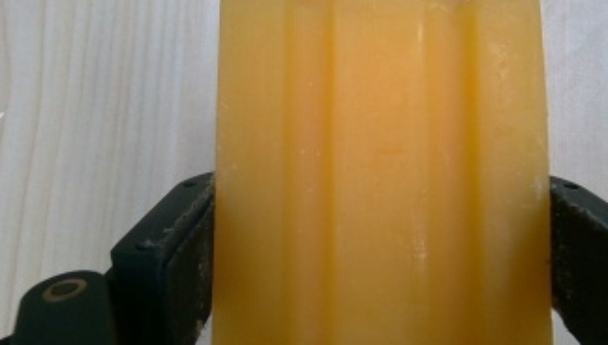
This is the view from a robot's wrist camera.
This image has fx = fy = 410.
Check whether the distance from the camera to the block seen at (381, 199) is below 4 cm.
no
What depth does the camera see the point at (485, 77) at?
about 7.6 cm
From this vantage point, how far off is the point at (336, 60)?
about 7.8 cm
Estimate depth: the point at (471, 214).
about 7.6 cm
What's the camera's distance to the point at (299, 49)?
about 8.0 cm
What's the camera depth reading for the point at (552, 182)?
about 8.3 cm
